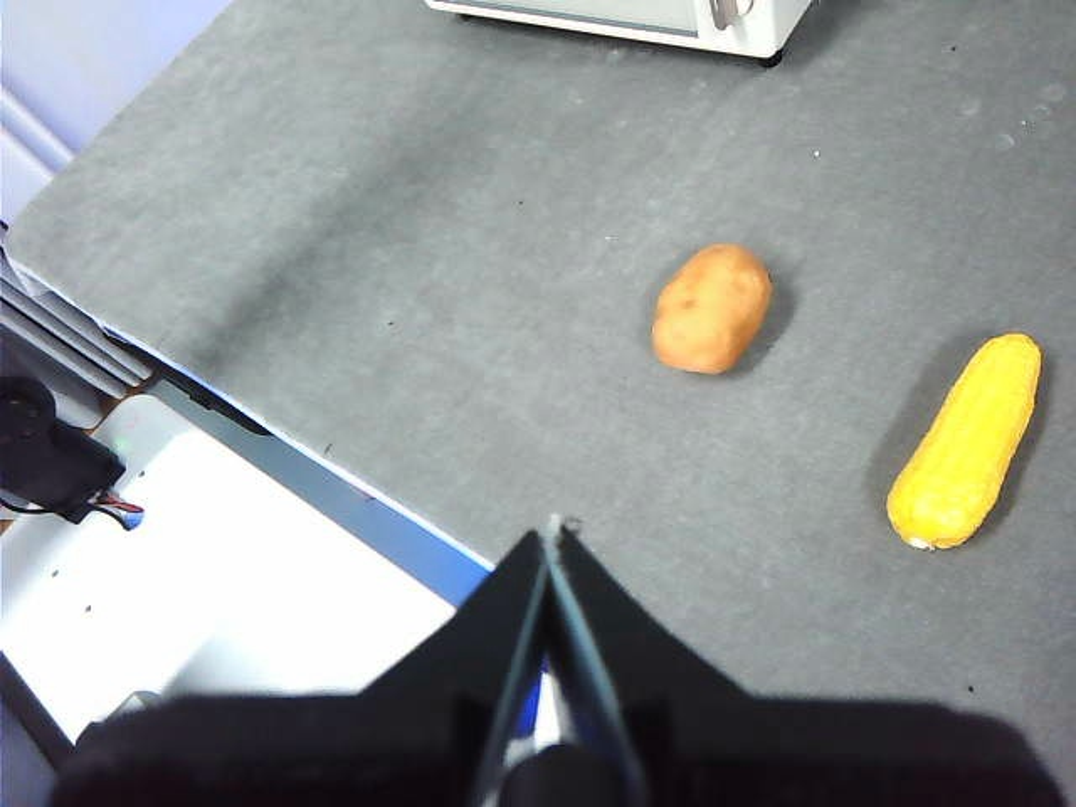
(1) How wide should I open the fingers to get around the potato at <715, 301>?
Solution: approximately 60 millimeters
